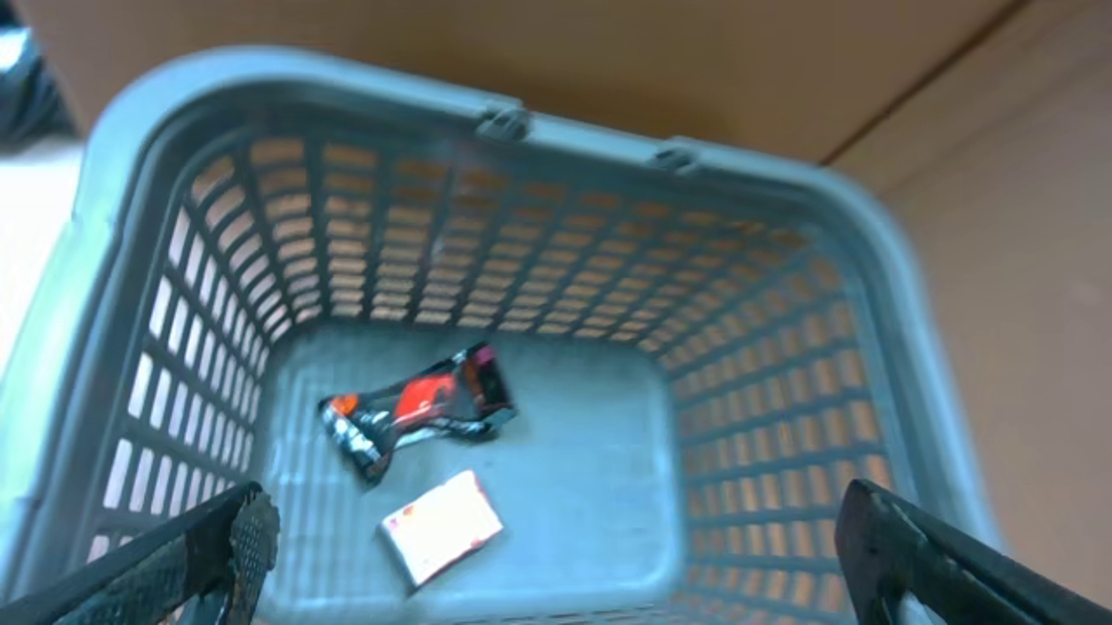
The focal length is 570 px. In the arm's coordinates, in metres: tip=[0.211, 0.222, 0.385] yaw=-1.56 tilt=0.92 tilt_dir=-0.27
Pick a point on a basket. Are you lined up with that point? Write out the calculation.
Basket: pixel (353, 266)
Going straight down, the gripper lands at: (385, 550)
Offset right in the image: about -0.049 m
Offset up in the image: about 0.177 m
Image right, in the arm's axes = (cos(yaw), sin(yaw)) = (cos(-1.56), sin(-1.56)) = (0.011, -1.000)
Image up, in the arm's axes = (-sin(yaw), cos(yaw)) = (1.000, 0.011)
Move = offset right * image right + offset up * image up = -0.049 * (0.011, -1.000) + 0.177 * (1.000, 0.011) = (0.176, 0.051) m
Target = tip + move = (0.211, 0.222) + (0.176, 0.051) = (0.387, 0.273) m
Distance to move = sqrt(0.176^2 + 0.051^2) = 0.183 m
Lined up (within 0.02 m)? 0.183 >= 0.02, so no
